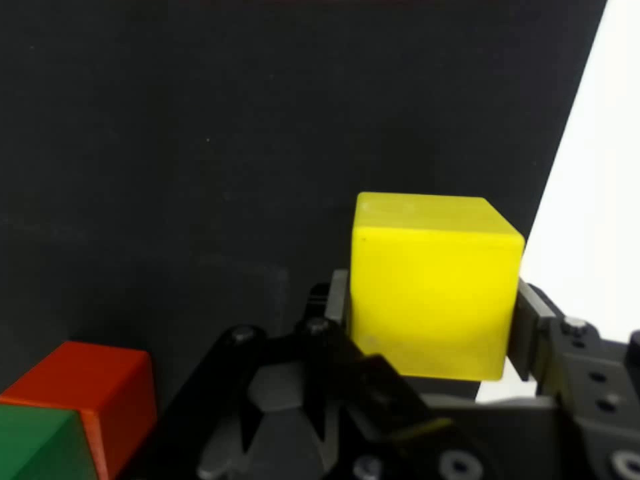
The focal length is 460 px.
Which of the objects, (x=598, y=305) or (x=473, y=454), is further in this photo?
(x=598, y=305)

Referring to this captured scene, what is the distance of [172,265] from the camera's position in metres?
0.233

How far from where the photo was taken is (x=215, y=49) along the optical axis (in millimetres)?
193

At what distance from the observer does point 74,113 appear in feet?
0.697

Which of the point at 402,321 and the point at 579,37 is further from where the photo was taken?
the point at 579,37

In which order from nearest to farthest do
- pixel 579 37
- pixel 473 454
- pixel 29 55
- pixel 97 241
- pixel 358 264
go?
1. pixel 473 454
2. pixel 358 264
3. pixel 579 37
4. pixel 29 55
5. pixel 97 241

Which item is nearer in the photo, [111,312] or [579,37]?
[579,37]

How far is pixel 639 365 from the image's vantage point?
0.112 m

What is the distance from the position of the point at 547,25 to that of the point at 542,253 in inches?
3.72

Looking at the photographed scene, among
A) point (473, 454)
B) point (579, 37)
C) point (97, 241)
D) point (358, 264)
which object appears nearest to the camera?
point (473, 454)

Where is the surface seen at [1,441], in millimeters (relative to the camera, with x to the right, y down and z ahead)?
(-129, 82, 188)

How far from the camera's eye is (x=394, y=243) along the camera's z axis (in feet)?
0.456

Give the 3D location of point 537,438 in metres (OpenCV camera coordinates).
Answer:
(0.040, 0.037, 0.084)

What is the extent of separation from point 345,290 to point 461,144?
0.087 m

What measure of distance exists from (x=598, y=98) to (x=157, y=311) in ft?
0.744

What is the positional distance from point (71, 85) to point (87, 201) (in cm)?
5.4

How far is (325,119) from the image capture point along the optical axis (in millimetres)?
196

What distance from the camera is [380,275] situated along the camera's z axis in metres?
0.143

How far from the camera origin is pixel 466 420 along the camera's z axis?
0.288ft

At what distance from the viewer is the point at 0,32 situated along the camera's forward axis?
0.204 metres

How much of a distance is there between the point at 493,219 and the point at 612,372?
68mm

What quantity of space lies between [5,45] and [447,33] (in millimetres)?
192

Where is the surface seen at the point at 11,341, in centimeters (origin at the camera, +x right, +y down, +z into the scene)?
(-17.7, 5.8, 26.7)
